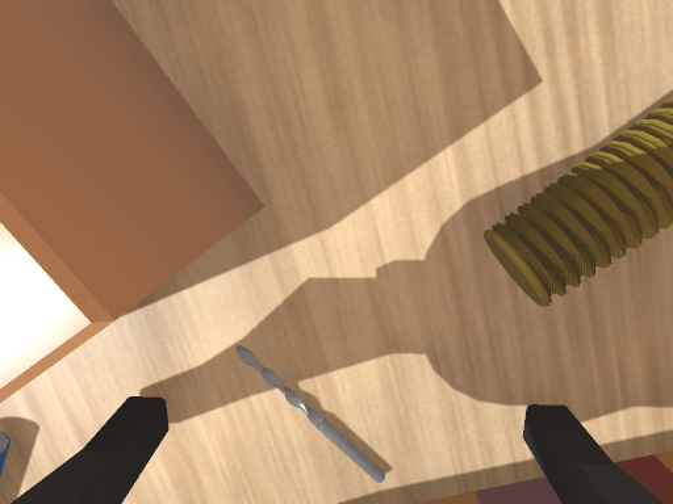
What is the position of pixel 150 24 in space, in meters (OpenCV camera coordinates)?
(-0.040, -0.049, 0.090)

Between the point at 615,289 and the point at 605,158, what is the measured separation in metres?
0.04

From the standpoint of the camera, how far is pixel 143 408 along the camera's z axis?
10.5 centimetres

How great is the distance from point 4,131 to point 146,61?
57 mm

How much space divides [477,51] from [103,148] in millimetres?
78

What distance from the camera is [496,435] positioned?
11.4 centimetres

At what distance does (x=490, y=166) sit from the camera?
9.6 cm

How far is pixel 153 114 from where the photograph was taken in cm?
7.0

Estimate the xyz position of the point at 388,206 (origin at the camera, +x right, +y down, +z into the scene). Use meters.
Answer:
(0.012, -0.011, 0.099)

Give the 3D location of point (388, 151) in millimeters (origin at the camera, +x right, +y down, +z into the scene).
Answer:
(12, -23, 96)

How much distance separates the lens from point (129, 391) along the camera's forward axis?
0.370ft

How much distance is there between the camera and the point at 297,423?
114 mm

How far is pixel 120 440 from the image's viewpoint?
9.4cm

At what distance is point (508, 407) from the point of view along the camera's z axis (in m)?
0.11

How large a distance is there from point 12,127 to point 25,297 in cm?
1.6

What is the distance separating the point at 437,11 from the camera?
0.09m
